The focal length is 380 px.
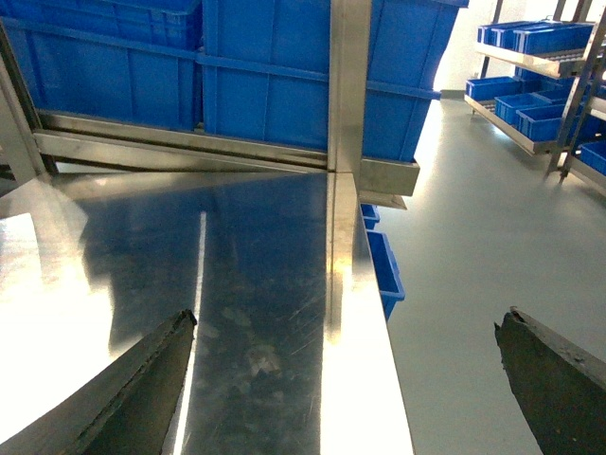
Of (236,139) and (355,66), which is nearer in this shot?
(355,66)

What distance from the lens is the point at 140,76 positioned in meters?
0.785

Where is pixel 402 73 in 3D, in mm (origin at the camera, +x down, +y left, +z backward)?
(-311, -179, -722)

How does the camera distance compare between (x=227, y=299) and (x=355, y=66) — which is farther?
(x=355, y=66)

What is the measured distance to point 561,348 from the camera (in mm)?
80

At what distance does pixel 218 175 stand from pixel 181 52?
0.855 ft

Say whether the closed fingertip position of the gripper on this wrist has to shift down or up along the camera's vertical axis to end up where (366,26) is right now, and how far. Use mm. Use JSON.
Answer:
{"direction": "up", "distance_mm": 361}

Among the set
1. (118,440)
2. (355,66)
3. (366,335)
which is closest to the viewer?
(118,440)

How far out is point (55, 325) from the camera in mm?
382

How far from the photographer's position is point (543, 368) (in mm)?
81

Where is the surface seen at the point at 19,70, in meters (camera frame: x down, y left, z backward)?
(-0.298, 0.522, -0.683)

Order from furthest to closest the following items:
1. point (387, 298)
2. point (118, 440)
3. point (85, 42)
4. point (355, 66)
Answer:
1. point (387, 298)
2. point (85, 42)
3. point (355, 66)
4. point (118, 440)

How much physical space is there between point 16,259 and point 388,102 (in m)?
0.664

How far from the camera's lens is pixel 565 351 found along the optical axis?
79 mm

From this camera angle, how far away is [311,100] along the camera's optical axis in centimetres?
75.0

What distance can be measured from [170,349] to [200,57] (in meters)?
0.736

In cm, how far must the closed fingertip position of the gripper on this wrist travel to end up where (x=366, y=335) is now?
28.6

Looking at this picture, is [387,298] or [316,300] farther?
[387,298]

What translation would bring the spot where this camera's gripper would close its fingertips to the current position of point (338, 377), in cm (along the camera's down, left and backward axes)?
(10.0, -1.6, -22.9)

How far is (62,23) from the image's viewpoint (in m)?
0.736

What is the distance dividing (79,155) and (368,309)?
65.8 cm

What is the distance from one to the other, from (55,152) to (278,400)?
702 millimetres

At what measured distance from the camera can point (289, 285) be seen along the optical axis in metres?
0.442

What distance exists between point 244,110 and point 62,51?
1.262 feet

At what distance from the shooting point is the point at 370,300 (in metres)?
0.418

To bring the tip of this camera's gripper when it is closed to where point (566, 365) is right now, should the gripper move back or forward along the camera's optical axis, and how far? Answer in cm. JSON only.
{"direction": "back", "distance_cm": 2.7}

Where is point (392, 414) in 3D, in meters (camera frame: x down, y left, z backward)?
(0.141, -0.066, -0.299)
